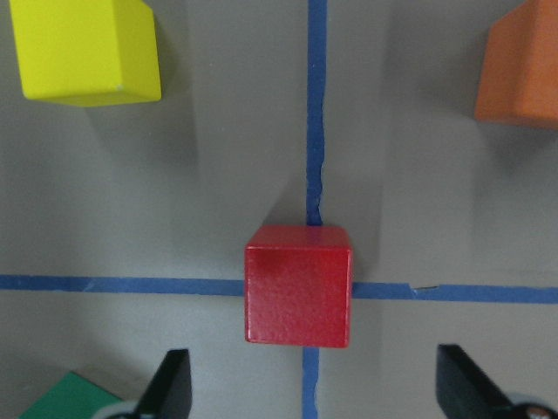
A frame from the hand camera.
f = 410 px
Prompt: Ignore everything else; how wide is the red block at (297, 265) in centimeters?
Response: Approximately 4.9 cm.

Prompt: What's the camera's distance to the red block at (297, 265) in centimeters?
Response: Approximately 18.6 cm.

